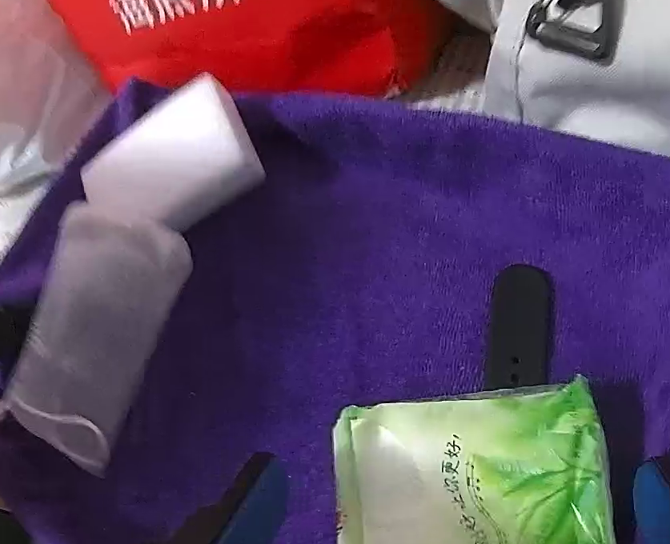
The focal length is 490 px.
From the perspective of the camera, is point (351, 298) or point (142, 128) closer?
point (351, 298)

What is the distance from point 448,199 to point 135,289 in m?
0.13

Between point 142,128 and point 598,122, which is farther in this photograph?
point 142,128

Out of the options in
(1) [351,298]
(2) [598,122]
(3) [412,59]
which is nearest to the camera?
(2) [598,122]

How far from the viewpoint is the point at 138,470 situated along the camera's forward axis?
0.575 feet

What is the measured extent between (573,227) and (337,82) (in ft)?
0.46

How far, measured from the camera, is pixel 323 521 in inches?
5.71

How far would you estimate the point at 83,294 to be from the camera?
200 millimetres

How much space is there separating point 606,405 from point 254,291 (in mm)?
141

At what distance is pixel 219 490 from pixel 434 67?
235 mm

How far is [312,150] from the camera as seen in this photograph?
22.1 centimetres

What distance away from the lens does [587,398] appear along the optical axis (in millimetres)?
115

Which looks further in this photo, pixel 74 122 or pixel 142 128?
pixel 74 122

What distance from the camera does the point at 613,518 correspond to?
9.8 centimetres

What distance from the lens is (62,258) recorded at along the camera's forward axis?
197 millimetres

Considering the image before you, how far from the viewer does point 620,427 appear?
0.12m

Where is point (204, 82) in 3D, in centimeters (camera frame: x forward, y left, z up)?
(20.7, 6.2, 8.5)

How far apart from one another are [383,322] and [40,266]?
19.5 cm

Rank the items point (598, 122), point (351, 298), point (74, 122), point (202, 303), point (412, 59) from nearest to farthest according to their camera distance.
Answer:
point (598, 122)
point (351, 298)
point (202, 303)
point (412, 59)
point (74, 122)

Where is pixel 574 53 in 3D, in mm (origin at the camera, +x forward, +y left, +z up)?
(140, -75, 77)

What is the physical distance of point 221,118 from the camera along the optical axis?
201mm

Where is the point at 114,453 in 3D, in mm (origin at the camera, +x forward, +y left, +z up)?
(182, 97, -70)

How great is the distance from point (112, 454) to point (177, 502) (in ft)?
0.13
